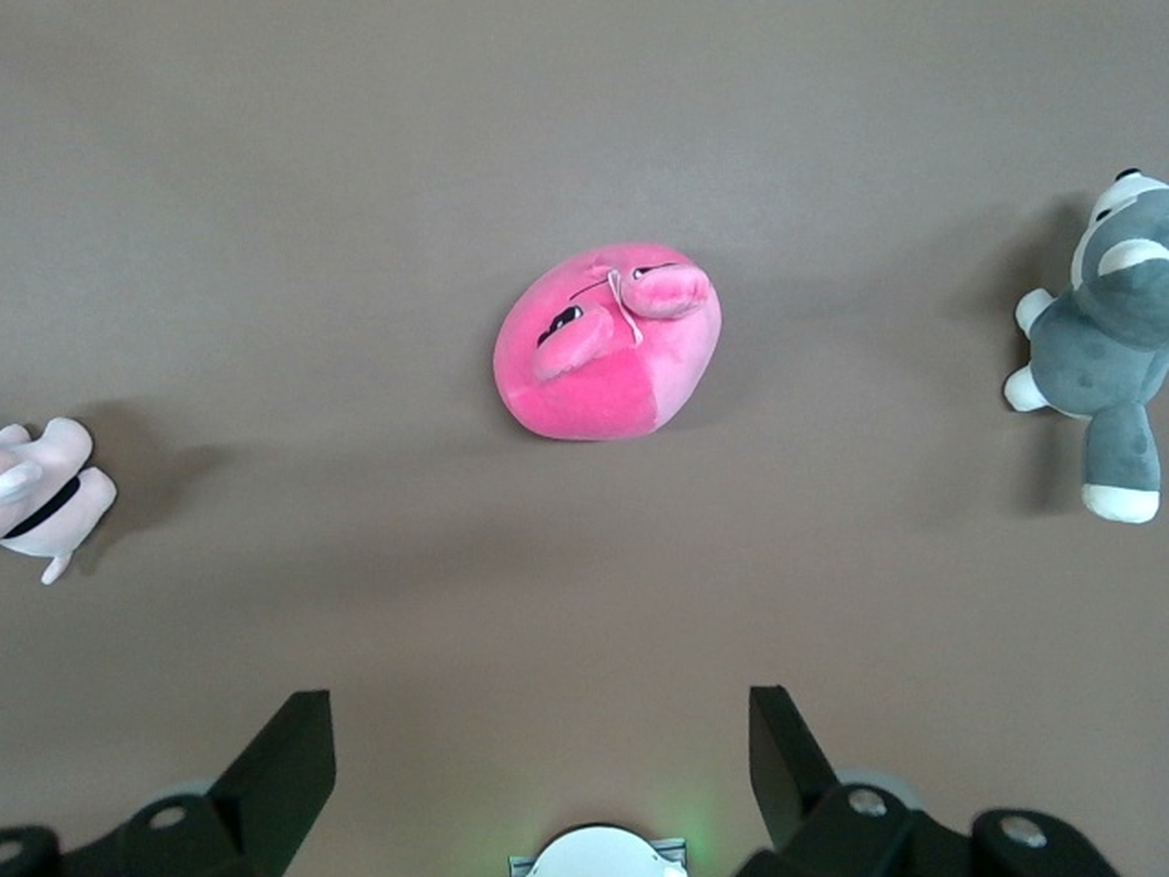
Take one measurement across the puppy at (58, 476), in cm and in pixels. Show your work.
Physical span ~ 14.5 cm
Edge pixels: (58, 419), (58, 578)
Apparent span = 578 - 419 = 159 px
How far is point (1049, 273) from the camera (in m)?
0.637
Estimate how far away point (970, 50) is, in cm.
60.2
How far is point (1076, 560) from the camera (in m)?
0.689
